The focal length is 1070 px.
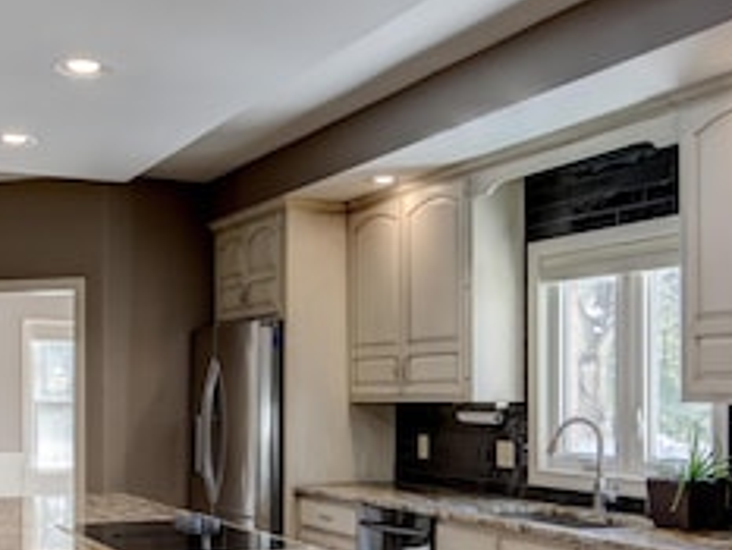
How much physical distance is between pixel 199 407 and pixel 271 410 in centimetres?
78

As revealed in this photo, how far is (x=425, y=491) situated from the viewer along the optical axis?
494 cm

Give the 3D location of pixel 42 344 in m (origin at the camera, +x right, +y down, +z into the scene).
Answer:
(-2.54, 0.55, 8.23)

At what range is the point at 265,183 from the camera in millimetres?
5474

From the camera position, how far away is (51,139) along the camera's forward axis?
419 cm

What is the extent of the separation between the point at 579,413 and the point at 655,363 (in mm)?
449

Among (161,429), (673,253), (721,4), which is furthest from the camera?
(161,429)

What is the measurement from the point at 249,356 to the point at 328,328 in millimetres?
409

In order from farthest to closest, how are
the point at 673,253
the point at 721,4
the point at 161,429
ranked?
the point at 161,429 > the point at 673,253 > the point at 721,4

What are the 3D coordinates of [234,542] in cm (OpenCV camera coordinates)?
(-40, 81, 317)

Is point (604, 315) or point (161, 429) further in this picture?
point (161, 429)

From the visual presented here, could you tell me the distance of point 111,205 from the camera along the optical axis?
5961 mm

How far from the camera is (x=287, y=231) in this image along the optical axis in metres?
5.24

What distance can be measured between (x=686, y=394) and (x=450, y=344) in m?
1.35

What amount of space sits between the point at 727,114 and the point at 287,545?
1.85 m

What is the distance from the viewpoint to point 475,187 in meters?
4.56

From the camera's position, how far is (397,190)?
16.5 feet

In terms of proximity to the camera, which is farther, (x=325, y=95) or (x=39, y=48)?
(x=325, y=95)

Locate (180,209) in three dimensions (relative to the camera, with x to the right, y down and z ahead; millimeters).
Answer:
(-1072, -366, 6156)

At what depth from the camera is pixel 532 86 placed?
11.8 feet

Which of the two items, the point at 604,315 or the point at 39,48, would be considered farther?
the point at 604,315

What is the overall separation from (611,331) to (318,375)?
1496mm

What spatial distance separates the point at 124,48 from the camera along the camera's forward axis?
10.1 ft
